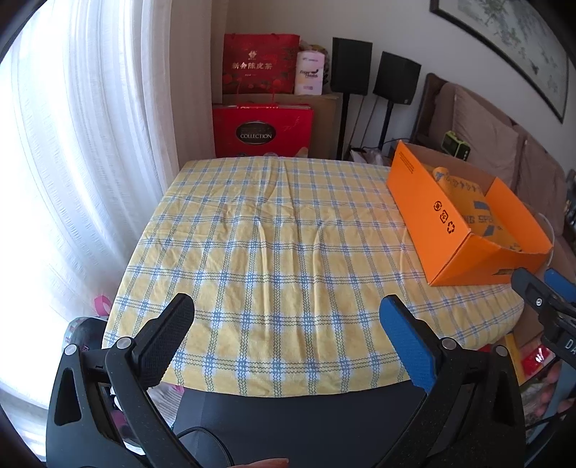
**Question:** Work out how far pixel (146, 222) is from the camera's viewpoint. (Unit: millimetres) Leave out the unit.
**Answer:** 413

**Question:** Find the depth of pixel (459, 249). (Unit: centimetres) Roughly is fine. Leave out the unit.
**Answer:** 19

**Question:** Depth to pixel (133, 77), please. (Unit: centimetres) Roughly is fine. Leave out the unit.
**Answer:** 22

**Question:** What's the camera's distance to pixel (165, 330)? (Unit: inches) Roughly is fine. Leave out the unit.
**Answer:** 3

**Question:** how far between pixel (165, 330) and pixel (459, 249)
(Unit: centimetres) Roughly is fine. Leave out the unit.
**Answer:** 26

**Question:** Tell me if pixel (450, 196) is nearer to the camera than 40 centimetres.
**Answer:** yes

